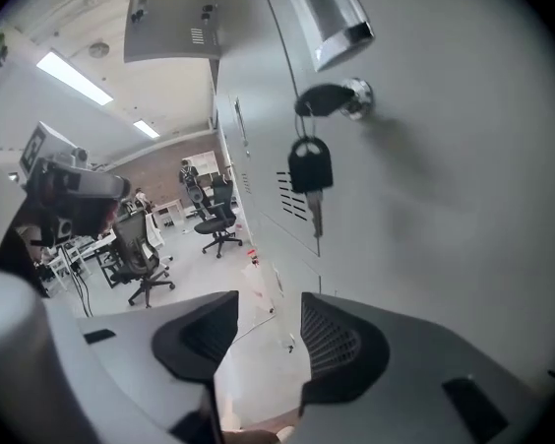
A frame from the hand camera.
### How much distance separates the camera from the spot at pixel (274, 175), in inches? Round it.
Depth: 9 inches.

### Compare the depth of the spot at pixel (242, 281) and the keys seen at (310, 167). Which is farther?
The spot at pixel (242, 281) is more distant.

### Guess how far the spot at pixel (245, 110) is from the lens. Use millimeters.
Around 240 millimeters.

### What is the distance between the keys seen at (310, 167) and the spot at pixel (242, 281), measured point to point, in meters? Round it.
Looks like 1.67 meters.

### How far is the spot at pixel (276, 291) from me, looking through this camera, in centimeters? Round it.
Roughly 59 centimeters from the viewpoint.

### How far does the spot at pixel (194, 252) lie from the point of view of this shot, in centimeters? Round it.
Its depth is about 230 centimeters.

